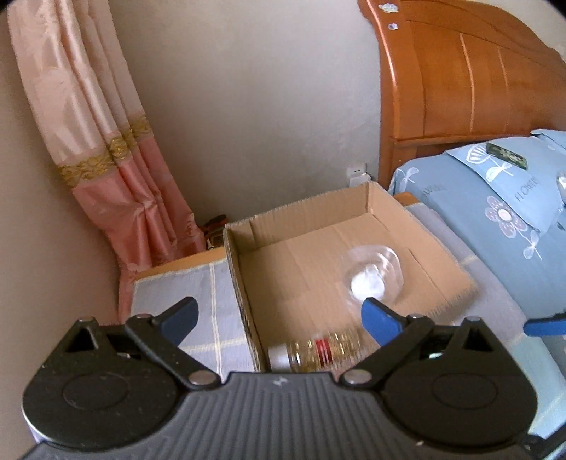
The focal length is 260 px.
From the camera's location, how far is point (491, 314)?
0.270 metres

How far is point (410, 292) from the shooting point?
1.032 feet

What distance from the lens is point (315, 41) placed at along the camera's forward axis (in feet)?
2.132

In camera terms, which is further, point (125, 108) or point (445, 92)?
point (445, 92)

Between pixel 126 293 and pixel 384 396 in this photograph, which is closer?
pixel 384 396

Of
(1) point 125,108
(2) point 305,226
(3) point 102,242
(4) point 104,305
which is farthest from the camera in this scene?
(3) point 102,242

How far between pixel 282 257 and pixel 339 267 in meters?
0.088

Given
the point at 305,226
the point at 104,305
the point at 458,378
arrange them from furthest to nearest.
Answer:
the point at 104,305 > the point at 305,226 > the point at 458,378

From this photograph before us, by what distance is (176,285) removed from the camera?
0.396 metres

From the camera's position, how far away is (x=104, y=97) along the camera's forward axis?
1.305 feet

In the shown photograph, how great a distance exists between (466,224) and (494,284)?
0.290 m

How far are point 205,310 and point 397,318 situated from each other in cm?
30.9

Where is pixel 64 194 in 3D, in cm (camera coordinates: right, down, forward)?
(-49.6, -9.9, 45.1)

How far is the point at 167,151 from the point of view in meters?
0.786

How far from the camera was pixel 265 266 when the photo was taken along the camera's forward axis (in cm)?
39.1

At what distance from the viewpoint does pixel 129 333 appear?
81 millimetres

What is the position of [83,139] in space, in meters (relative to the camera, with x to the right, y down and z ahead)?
(-0.381, -0.189, 0.379)

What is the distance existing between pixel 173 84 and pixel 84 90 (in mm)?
378

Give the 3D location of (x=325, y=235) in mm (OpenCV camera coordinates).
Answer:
(74, -4, 426)

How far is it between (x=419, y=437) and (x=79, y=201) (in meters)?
0.666

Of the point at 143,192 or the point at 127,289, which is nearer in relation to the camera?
the point at 143,192

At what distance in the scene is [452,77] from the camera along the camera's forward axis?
0.615 m

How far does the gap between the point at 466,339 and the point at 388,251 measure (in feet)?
0.825
